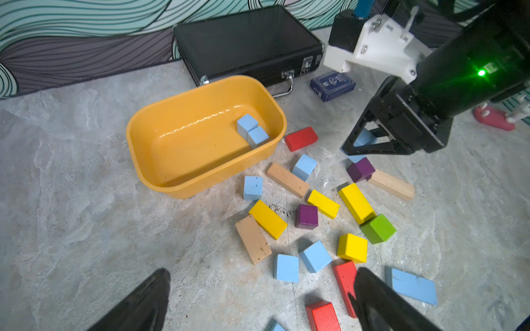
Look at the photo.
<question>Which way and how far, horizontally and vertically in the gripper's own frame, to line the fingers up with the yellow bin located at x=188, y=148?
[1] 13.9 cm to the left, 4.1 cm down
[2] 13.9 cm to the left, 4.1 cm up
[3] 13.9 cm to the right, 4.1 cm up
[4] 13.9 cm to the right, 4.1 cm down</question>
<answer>1</answer>
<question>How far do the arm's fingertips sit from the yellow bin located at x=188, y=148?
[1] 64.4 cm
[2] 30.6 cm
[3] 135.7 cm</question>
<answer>2</answer>
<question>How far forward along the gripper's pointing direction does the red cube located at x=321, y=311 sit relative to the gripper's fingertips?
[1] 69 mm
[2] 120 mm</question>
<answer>1</answer>
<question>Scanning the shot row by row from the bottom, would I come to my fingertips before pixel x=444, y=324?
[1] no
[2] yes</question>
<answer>1</answer>
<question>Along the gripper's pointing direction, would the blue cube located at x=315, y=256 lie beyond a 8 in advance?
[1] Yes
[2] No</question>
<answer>2</answer>
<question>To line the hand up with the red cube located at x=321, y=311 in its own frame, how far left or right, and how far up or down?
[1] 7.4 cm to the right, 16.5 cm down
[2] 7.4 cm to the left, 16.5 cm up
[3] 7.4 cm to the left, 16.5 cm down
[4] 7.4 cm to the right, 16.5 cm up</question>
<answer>1</answer>
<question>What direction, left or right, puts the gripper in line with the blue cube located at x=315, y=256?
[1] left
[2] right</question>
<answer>2</answer>
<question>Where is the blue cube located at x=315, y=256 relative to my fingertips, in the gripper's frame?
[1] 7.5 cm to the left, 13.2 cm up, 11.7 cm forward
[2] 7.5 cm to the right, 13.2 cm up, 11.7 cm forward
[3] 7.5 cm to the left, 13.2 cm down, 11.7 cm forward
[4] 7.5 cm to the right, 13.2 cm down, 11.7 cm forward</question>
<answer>4</answer>
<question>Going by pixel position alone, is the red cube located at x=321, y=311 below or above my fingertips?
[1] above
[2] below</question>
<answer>2</answer>
